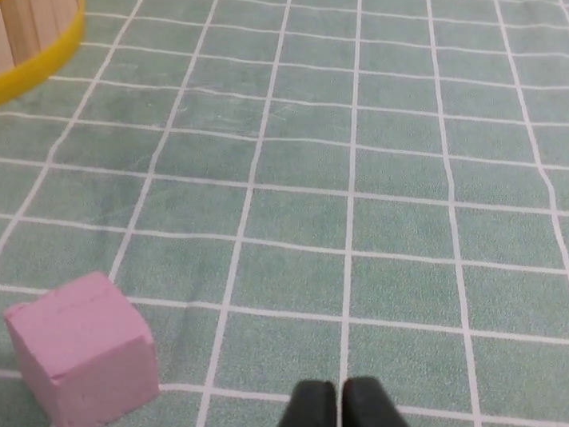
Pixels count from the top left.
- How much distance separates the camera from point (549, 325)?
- About 296 millimetres.
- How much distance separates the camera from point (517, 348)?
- About 286 millimetres.
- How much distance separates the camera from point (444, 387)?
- About 270 millimetres.
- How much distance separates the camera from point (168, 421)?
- About 254 millimetres.
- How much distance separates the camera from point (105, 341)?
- About 234 millimetres.
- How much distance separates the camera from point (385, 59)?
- About 467 millimetres.
